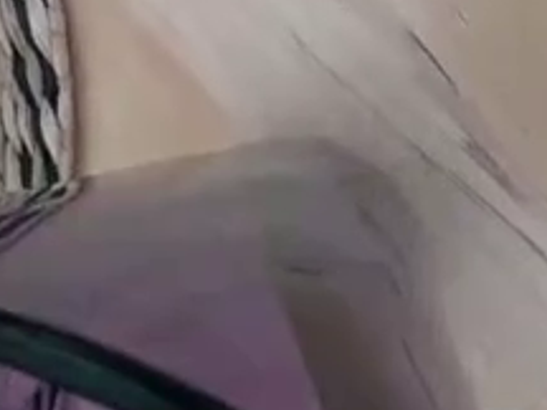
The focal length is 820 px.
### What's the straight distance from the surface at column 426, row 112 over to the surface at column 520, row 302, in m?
0.051 m.

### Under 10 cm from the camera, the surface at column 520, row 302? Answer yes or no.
No.

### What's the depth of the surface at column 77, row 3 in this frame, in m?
0.202 m.

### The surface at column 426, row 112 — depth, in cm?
18.8 cm.

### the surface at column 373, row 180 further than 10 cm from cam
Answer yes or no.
Yes.

